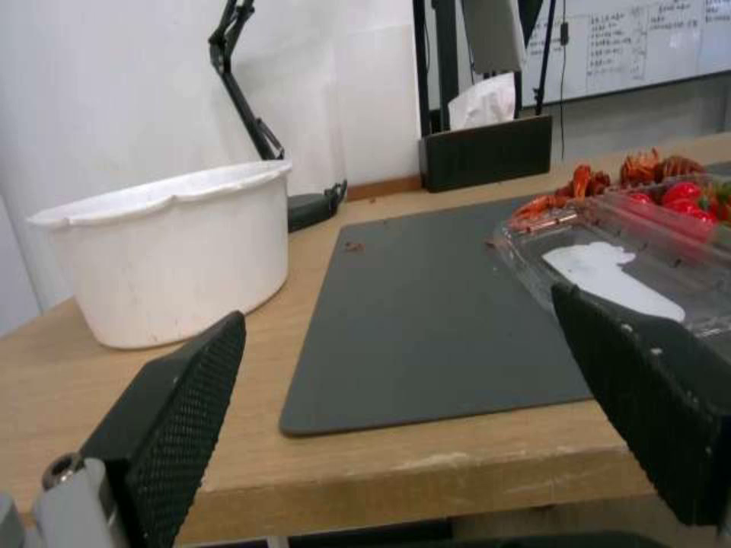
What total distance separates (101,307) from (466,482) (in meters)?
0.30

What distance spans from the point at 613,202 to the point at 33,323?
0.62 m

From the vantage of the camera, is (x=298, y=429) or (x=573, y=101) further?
(x=573, y=101)

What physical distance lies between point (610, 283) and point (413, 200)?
0.43 metres

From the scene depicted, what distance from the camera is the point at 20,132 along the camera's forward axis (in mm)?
787

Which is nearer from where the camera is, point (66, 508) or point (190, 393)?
point (66, 508)

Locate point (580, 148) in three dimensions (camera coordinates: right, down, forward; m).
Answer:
(1.576, -0.712, 2.679)

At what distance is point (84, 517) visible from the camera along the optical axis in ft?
0.21

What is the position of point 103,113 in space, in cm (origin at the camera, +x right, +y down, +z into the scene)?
(-54.8, -26.1, 77.2)

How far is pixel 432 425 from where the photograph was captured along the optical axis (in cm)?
18.4

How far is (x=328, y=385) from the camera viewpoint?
227mm

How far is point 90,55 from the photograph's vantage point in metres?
0.74

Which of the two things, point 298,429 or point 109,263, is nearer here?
point 298,429

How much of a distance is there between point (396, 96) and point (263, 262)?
46.7cm

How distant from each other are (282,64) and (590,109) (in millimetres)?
2640

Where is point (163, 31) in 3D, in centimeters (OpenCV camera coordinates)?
(-39.9, -36.8, 72.8)

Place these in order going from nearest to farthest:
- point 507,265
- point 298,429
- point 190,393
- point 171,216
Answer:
1. point 190,393
2. point 298,429
3. point 171,216
4. point 507,265

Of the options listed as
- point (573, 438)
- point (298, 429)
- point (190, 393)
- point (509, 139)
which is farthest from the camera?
point (509, 139)

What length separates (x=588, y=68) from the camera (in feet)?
7.73

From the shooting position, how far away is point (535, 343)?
0.22m

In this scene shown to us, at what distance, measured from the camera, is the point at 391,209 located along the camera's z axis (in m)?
0.61

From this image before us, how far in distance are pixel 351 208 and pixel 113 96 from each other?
53.7 centimetres

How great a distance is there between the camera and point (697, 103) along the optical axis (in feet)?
8.54
